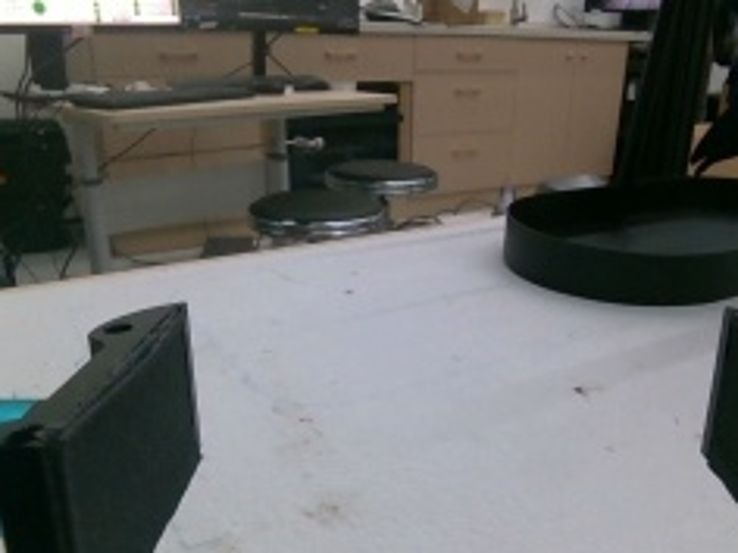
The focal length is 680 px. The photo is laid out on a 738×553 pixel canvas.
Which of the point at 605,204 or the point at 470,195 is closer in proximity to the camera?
the point at 605,204

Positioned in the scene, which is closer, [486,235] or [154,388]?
[154,388]

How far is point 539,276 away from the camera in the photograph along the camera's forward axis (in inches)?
16.15

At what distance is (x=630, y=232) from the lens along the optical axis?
0.54 metres

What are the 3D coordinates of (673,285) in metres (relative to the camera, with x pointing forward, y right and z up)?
(0.376, 0.171, -0.005)

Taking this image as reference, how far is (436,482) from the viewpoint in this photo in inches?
8.58

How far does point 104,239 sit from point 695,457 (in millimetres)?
1653

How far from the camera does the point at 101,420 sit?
7.0cm

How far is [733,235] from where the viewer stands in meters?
0.53

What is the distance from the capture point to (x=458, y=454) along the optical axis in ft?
0.77

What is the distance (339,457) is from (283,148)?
6.329ft

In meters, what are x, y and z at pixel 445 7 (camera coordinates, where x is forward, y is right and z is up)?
(2.695, 0.301, 1.050)

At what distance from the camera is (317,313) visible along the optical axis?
36.8 cm

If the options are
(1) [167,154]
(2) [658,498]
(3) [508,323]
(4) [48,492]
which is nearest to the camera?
(4) [48,492]

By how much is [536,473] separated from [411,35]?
7.697 ft

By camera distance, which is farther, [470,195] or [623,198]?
[470,195]

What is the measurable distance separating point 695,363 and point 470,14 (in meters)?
2.63

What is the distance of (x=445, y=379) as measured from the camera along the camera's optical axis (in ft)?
0.96

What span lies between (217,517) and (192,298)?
0.20 meters

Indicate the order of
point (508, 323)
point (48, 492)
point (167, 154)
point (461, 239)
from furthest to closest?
1. point (167, 154)
2. point (461, 239)
3. point (508, 323)
4. point (48, 492)

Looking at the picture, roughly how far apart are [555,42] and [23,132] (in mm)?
1997

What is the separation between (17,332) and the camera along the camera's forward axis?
329mm

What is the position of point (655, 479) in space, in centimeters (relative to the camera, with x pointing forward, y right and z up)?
(22.2, 9.6, -6.9)
